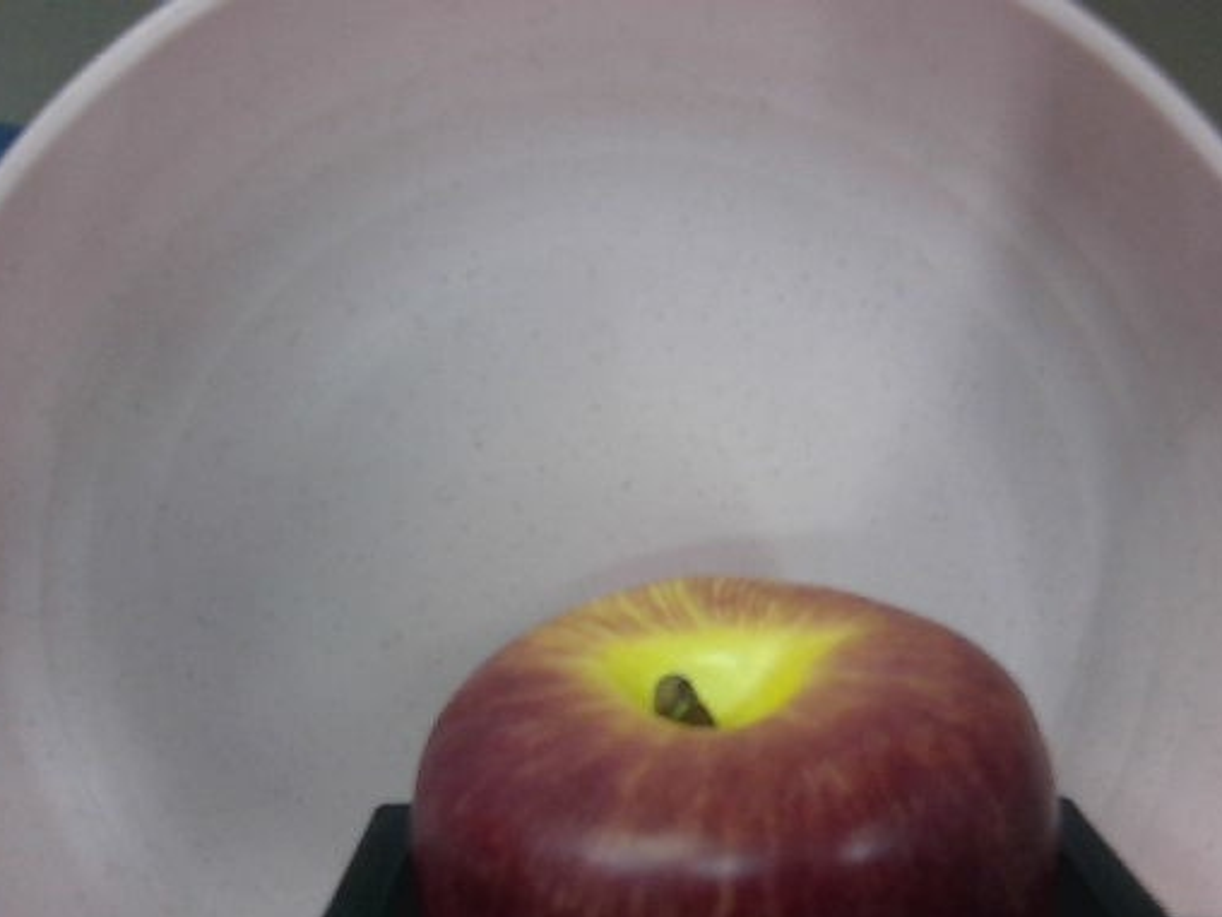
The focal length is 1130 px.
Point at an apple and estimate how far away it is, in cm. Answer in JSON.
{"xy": [734, 819], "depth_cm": 11.0}
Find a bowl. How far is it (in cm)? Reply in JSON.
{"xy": [383, 330], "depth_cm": 15.5}
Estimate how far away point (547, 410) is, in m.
0.160
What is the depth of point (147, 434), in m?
0.155
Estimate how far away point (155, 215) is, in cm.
13.6
